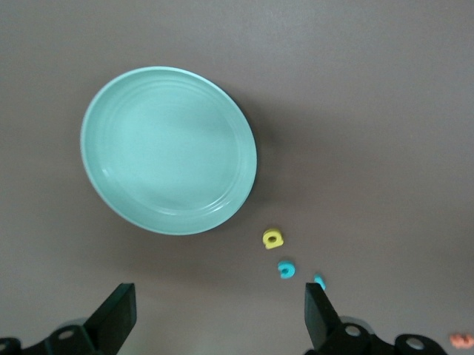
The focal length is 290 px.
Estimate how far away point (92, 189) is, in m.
0.372
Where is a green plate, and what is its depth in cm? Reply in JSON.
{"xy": [168, 151], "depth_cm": 34.2}
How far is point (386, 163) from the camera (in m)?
0.338
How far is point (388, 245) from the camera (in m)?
0.381
